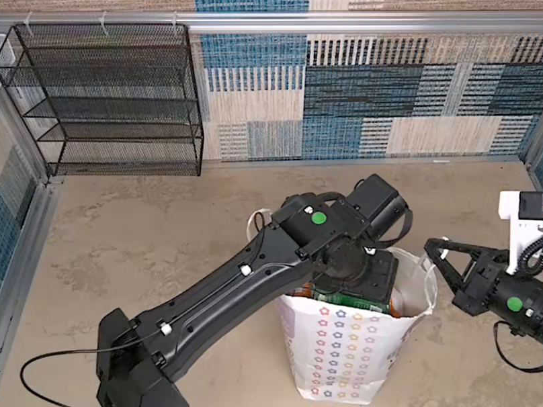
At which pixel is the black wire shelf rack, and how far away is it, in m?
(96, 99), 1.126 m
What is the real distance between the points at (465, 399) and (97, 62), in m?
0.954
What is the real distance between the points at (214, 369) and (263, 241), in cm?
47.5
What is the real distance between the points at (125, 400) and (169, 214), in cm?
68.9
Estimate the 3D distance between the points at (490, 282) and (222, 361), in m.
0.538
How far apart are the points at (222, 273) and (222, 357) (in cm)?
46.8
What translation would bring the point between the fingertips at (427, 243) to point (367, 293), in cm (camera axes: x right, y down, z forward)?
-6.8, 6.7, 3.2
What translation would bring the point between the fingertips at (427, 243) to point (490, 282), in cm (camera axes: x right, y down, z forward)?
3.7, 3.5, -9.9
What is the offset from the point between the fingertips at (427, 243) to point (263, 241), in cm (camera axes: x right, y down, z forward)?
-20.3, -0.9, -10.9
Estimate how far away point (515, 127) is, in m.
1.233
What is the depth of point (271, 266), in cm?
50.9
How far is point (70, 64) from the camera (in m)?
1.052
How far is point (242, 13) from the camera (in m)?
0.975
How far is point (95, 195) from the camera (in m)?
1.177
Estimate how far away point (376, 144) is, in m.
1.261
